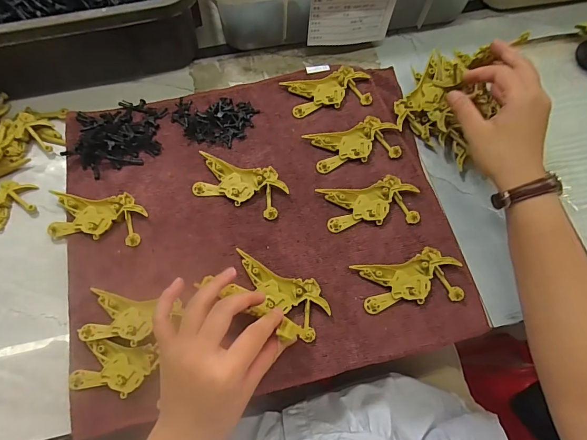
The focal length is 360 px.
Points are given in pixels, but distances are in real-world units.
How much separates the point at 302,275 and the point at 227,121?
7.68 inches

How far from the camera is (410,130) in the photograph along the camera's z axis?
1.411ft

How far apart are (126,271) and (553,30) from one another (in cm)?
58.9

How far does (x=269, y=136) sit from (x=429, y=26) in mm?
267

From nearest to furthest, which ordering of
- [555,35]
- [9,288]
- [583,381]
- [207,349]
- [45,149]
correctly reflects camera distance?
1. [207,349]
2. [583,381]
3. [9,288]
4. [45,149]
5. [555,35]

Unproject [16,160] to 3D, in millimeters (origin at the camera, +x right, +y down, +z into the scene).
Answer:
(-309, -66, 389)

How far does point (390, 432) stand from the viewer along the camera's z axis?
35.1cm

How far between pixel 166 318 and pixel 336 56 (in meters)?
0.382

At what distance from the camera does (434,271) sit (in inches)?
14.43

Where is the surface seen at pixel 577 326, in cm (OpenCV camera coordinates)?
(22.4, 8.4, 29.6)

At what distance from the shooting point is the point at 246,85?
44.4 cm

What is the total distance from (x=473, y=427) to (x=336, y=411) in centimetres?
17.2

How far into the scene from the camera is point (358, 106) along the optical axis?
0.437 metres

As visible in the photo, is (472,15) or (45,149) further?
(472,15)

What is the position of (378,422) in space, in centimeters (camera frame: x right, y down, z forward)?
(8.3, 19.9, 35.8)

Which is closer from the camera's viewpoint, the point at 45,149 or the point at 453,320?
the point at 453,320

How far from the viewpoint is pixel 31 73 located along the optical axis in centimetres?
41.0

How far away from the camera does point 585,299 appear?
29.5 centimetres

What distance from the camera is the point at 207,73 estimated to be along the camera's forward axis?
0.452 metres

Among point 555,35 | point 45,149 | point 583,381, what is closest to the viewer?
point 583,381

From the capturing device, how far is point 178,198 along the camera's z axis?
38.6 centimetres

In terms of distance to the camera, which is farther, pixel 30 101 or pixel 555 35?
pixel 555 35

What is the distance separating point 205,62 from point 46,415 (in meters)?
0.418
